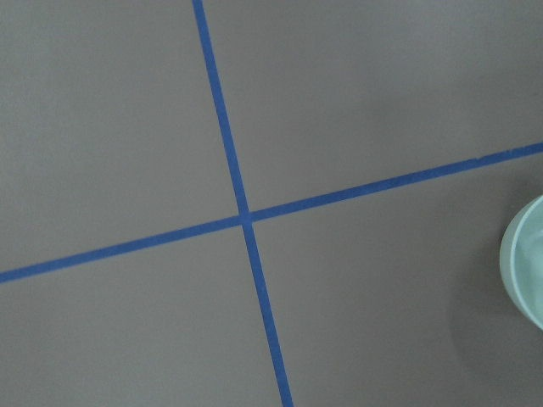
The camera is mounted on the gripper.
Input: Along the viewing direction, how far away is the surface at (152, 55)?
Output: The depth is 39.0 cm.
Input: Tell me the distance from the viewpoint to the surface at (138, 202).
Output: It's about 38.0 cm away.
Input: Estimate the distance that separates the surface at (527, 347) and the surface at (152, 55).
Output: It's about 45.6 cm.
